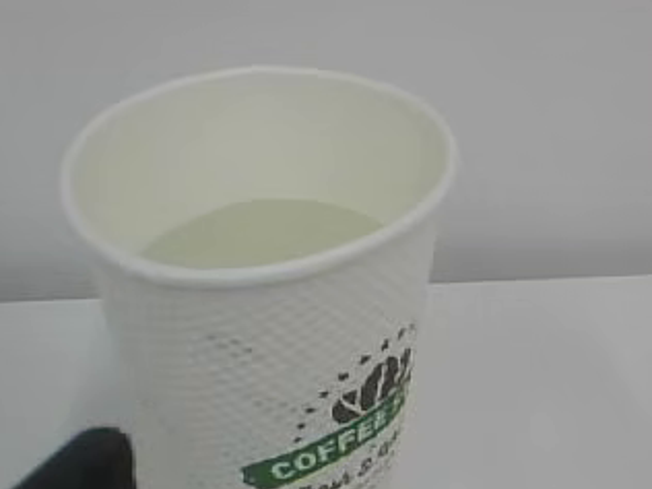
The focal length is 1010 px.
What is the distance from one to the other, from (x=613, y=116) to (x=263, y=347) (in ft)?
0.739

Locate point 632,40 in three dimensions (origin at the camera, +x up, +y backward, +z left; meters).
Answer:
(0.072, -0.351, -0.108)

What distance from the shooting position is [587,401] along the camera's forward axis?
32.6cm

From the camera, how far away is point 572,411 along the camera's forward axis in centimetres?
32.2

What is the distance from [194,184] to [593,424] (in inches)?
5.91

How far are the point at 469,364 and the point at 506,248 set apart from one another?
76mm

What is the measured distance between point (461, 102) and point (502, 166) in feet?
0.109

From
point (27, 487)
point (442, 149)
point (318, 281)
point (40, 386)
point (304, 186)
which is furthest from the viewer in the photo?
point (40, 386)

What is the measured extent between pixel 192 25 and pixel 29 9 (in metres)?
0.052

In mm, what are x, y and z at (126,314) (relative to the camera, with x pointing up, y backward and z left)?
(-13, -196, 38)

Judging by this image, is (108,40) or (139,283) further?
(108,40)

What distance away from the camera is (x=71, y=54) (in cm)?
34.6

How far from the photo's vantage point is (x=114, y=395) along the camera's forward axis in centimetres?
33.2

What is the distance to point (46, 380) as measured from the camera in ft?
1.113

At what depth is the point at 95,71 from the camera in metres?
0.351

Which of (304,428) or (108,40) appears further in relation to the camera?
(108,40)

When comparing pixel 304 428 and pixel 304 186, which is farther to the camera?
pixel 304 186

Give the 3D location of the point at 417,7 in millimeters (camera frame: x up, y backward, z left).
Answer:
(80, -340, -31)

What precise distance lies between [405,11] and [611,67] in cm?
7.9

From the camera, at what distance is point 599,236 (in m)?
0.403

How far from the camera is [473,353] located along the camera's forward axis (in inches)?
13.68

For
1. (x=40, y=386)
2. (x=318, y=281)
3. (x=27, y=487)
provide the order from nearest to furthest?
(x=27, y=487)
(x=318, y=281)
(x=40, y=386)

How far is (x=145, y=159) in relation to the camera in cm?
23.7
